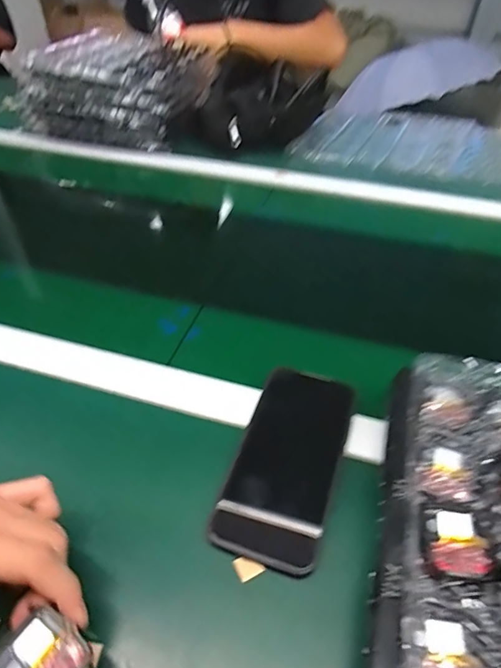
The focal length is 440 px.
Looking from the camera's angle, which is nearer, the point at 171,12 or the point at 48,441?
the point at 48,441

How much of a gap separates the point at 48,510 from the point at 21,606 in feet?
0.179

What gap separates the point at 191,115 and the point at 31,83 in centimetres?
26.7

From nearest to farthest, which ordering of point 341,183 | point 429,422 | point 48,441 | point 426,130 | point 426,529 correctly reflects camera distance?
point 426,529, point 429,422, point 48,441, point 341,183, point 426,130

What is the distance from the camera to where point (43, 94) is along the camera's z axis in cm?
75.3

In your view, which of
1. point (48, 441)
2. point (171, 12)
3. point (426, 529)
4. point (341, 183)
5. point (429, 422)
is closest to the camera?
point (426, 529)

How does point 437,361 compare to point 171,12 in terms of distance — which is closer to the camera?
point 437,361

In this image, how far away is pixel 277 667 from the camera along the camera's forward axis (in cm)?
26.4

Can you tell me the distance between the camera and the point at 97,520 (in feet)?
1.077

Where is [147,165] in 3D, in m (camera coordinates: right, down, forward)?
(-0.183, -0.297, 0.795)

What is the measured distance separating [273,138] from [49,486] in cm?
66.7

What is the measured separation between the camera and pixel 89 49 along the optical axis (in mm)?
811

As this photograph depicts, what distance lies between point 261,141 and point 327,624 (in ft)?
2.330

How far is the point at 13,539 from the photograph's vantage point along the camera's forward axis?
0.228 meters

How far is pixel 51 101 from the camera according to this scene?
0.743 m

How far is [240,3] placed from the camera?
1.053 meters

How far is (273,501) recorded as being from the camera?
0.310 m

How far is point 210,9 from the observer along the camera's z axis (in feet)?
3.403

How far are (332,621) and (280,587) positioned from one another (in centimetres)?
3.7

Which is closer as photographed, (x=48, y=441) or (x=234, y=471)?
(x=234, y=471)

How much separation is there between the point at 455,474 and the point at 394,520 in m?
0.053

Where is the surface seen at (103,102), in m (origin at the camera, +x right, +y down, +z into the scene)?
(-0.238, -0.374, 0.730)

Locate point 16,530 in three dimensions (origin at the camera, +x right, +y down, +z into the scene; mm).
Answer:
(-125, 105, 235)
